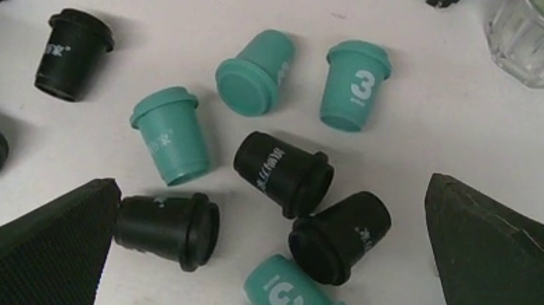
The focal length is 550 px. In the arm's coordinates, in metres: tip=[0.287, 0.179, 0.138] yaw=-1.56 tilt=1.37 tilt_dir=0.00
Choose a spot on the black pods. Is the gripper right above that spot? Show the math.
Black pods: at (282, 168)
Where the gripper would land: (250, 282)
Error right in the image ≈ 0.015 m
Error up in the image ≈ 0.051 m
Image right, in the arm's axes = (cos(yaw), sin(yaw)) = (cos(-1.56), sin(-1.56)) = (0.011, -1.000)
Image up, in the arm's axes = (-sin(yaw), cos(yaw)) = (1.000, 0.011)
Move = error right · image right + error up · image up = 0.015 · (0.011, -1.000) + 0.051 · (1.000, 0.011) = (0.051, -0.014) m
Goal = tip + move = (0.287, 0.179) + (0.051, -0.014) = (0.338, 0.165) m
Distance to move = √(0.051² + (-0.014)²) = 0.053 m
Lined up (within 0.02 m)? 0.053 ≥ 0.02, so no
